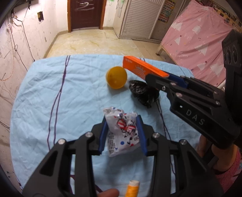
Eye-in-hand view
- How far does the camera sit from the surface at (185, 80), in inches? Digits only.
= 4.9
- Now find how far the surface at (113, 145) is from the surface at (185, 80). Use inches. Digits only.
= 5.6
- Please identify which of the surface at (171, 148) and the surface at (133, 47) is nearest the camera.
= surface at (171, 148)
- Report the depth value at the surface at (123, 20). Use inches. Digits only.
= 55.5
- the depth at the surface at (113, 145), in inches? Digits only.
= 3.9
